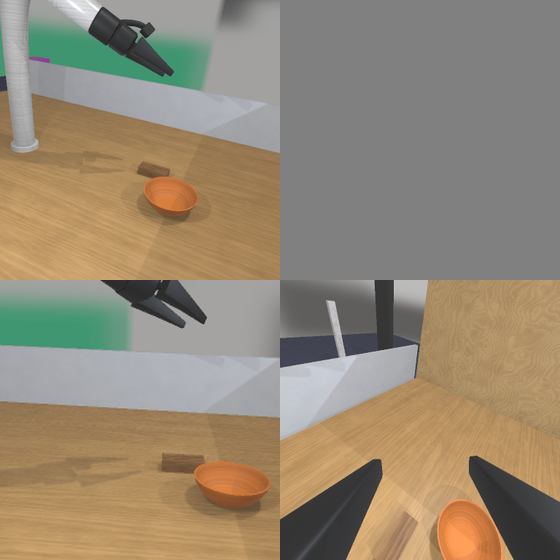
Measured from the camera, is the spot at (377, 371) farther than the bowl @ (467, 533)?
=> yes
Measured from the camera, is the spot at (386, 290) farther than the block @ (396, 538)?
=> yes
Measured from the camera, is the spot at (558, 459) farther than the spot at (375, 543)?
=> yes
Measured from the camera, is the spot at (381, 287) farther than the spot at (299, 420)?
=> yes
